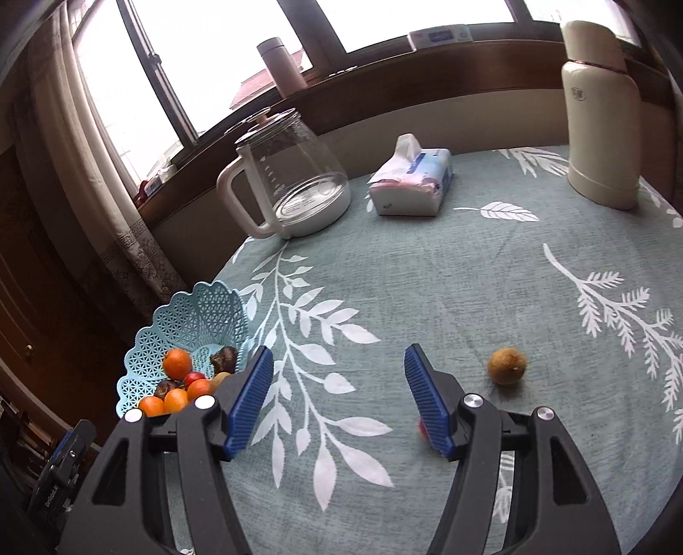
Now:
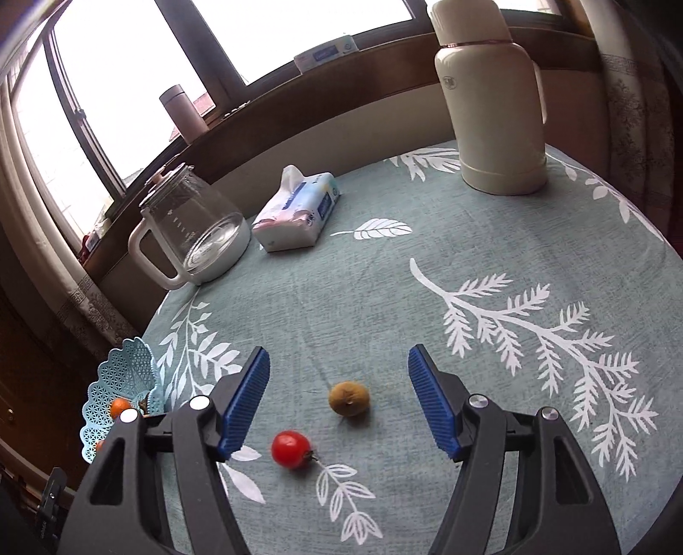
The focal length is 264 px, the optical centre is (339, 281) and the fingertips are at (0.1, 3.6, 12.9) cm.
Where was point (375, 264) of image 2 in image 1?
[511, 242]
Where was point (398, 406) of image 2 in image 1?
[546, 377]
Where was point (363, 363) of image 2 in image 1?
[511, 334]
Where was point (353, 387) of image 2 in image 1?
[517, 352]
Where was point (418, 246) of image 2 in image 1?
[547, 234]
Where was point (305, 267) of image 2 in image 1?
[434, 234]
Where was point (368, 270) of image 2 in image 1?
[505, 247]
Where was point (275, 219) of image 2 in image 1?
[400, 181]
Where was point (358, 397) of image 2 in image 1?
[522, 364]
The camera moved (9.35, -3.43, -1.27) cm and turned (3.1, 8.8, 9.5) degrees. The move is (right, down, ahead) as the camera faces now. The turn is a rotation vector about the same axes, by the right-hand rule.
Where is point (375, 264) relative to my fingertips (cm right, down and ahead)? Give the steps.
Same point in image 1: (511, 242)
Lens distortion: too large to triangulate
Estimated depth ≈ 26.3 cm
Right of the camera ≈ 3.7 cm
Down from the camera ≈ -1.8 cm
Offset = (right, down, depth) − fingertips = (3.7, -1.8, 26.3) − (0.1, 3.6, 12.9) = (3.6, -5.4, 13.4) cm
Between the fingers? no
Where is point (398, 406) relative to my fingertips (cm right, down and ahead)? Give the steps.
Same point in image 1: (546, 377)
Lens distortion: too large to triangulate
Estimated depth ≈ 16.4 cm
Right of the camera ≈ 4.1 cm
Down from the camera ≈ 8.6 cm
Offset = (right, down, depth) − fingertips = (4.1, 8.6, 16.4) − (0.1, 3.6, 12.9) = (4.0, 5.0, 3.5) cm
Between the fingers? no
